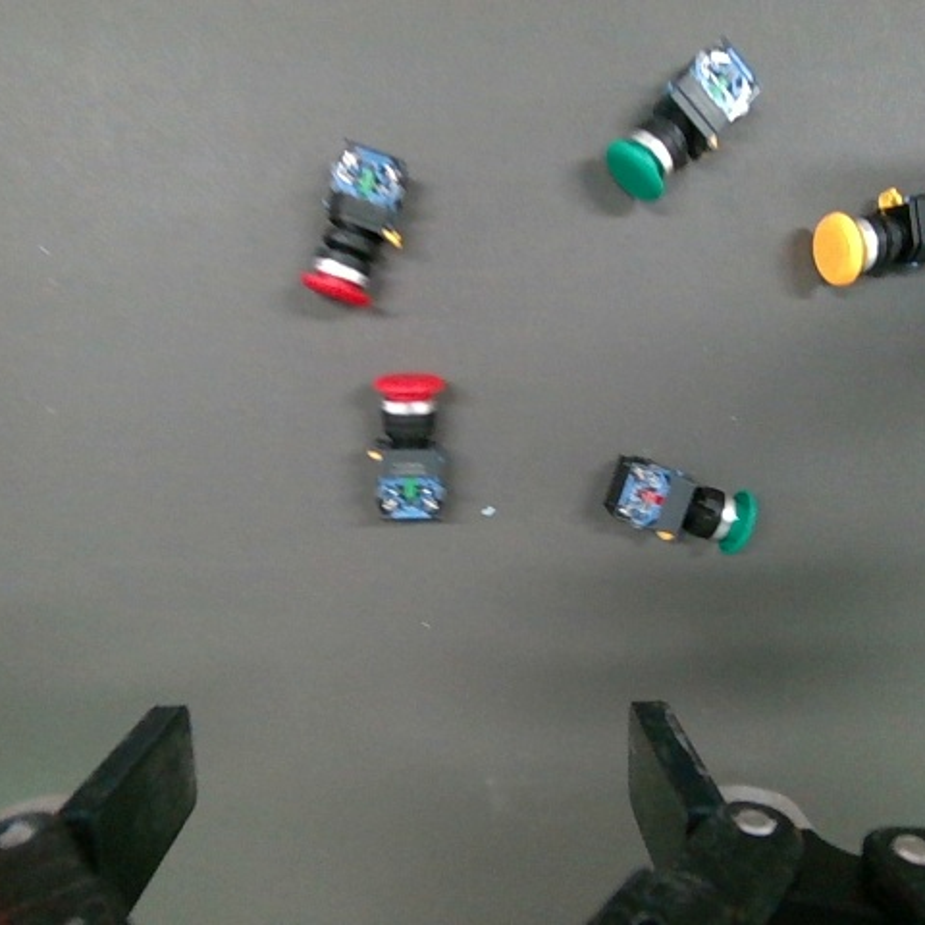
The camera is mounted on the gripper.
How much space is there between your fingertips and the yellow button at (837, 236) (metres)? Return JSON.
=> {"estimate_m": 0.370}
